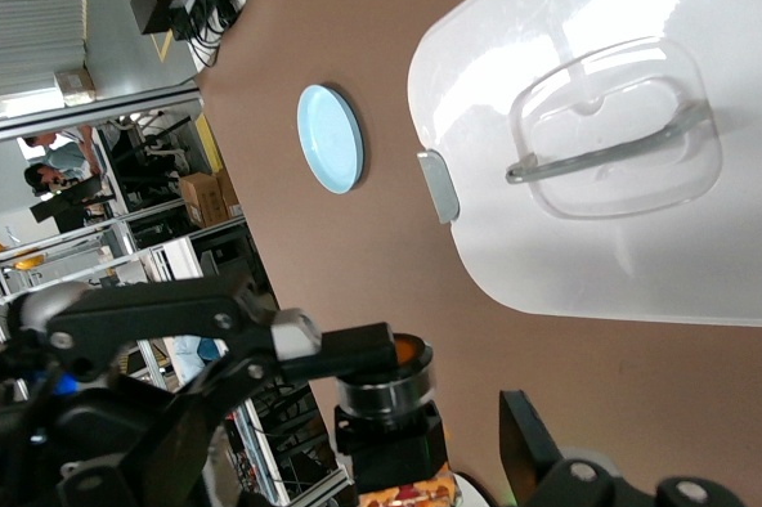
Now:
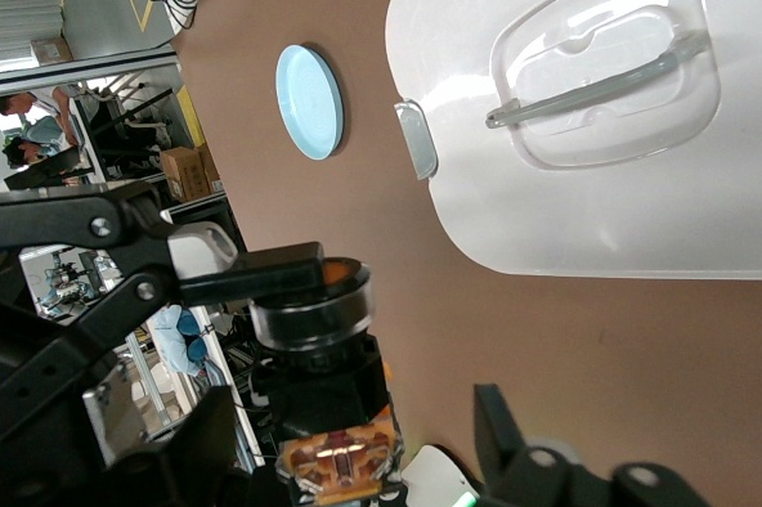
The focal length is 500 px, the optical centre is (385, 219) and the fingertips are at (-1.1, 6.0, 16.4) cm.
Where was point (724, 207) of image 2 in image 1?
[730, 260]
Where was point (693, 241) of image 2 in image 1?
[703, 289]
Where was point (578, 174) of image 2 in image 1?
[593, 224]
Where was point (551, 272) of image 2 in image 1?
[571, 313]
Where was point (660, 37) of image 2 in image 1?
[666, 106]
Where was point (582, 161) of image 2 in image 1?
[597, 212]
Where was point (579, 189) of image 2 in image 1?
[595, 238]
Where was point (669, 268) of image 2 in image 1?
[683, 313]
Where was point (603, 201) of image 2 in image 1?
[616, 249]
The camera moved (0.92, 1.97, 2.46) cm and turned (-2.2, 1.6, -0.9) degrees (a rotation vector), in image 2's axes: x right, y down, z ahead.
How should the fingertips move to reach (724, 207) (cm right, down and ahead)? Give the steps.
Match in image 1: (730, 260)
Lens distortion: small
Without the rotation = (730, 260) rotated by (2.2, -1.6, 0.9) degrees = (708, 245)
Disparity in y = 245 − 207 = 38 px
Pixels from centre = 245 − 219 = 26 px
Depth = (focal length × move down − pixels from centre × move ahead) ÷ disparity = (500 × 1.97 − 26 × 2.46) ÷ 38 = (985 − 63.96) ÷ 38 = 921.04 ÷ 38 = 24.2 cm
Right of the camera ≈ 16.6 cm
Down from the camera ≈ -0.6 cm
Offset = (right, down, depth) − fingertips = (16.6, -0.6, 24.2) − (-1.1, 6.0, 16.4) = (17.7, -6.6, 7.8) cm
Is that point where the fingertips would close? no
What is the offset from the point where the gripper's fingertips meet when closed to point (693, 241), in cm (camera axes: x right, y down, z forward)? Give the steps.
Match in image 1: (703, 289)
Lens distortion: small
Without the rotation = (703, 289) rotated by (2.2, -1.6, 0.9) degrees = (681, 273)
Disparity in y = 273 − 241 = 32 px
Pixels from centre = 273 − 219 = 54 px
Depth = (focal length × move down − pixels from centre × move ahead) ÷ disparity = (500 × 1.97 − 54 × 2.46) ÷ 32 = (985 − 132.84) ÷ 32 = 852.16 ÷ 32 = 26.6 cm
Right of the camera ≈ 16.6 cm
Down from the camera ≈ 1.2 cm
Offset = (right, down, depth) − fingertips = (16.6, 1.2, 26.6) − (-1.1, 6.0, 16.4) = (17.7, -4.8, 10.2) cm
Is that point where the fingertips would close? no
